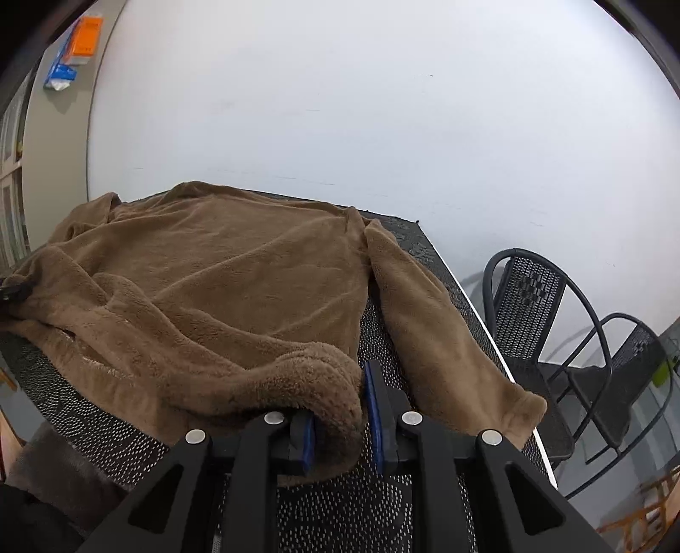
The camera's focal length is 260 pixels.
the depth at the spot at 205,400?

Its depth is about 9.7cm.

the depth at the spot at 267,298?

Its depth is about 21.5cm.

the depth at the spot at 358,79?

Its depth is about 52.9cm.

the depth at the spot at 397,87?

Its depth is about 54.3cm.

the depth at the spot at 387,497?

Its depth is about 10.6cm.

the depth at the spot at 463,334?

Its depth is about 19.7cm.

